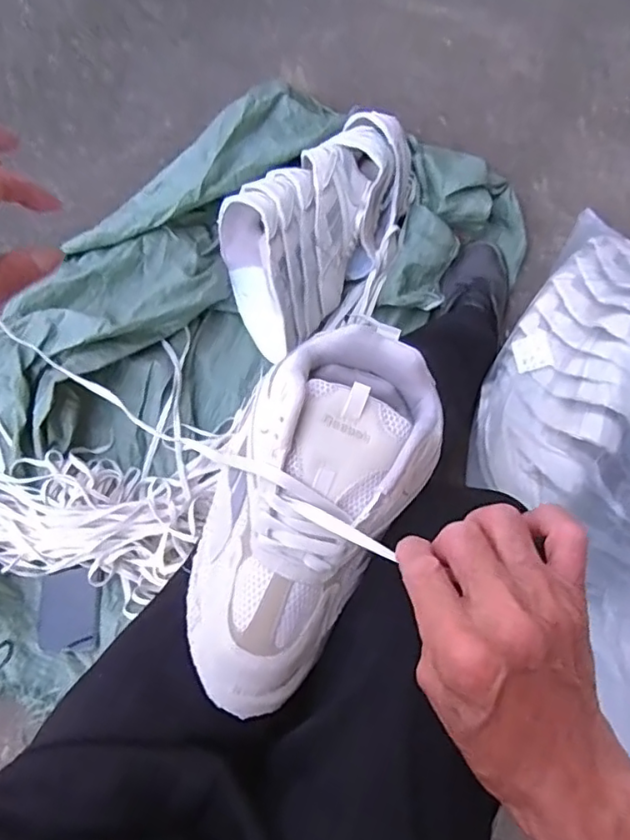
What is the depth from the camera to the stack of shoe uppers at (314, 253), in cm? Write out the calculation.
Edge pixels: (230, 283), (412, 163)
Physical size parallel to the image plane: about 30.8 cm
Apparent size = sqrt((412 - 230)^2 + (283 - 163)^2) = 218 px
Focal length: about 590 px
Distance = focal length * physical size / apparent size = 590 * 30.8 / 218 = 83.4 cm
